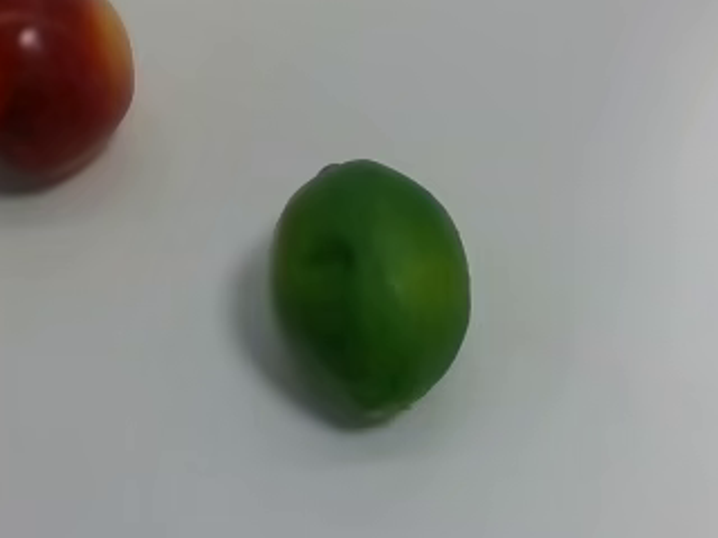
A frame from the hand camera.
### How far is the point at (510, 137) from where the picture was taken?
roughly 0.547 m

### Is the point at (427, 229) at a shallower depth than the point at (602, 180)? True or false?
true

### Quick one: depth of the red fruit @ (21, 70)?
roughly 0.482 m

### Tell me: the green fruit @ (371, 288) or the point at (620, 205), which is nearer the camera?
the green fruit @ (371, 288)

### Please determine how far apart the red fruit @ (21, 70) and the point at (701, 261) are.
roughly 0.254 m

### What depth does the camera see the point at (517, 146) at?
roughly 0.543 m

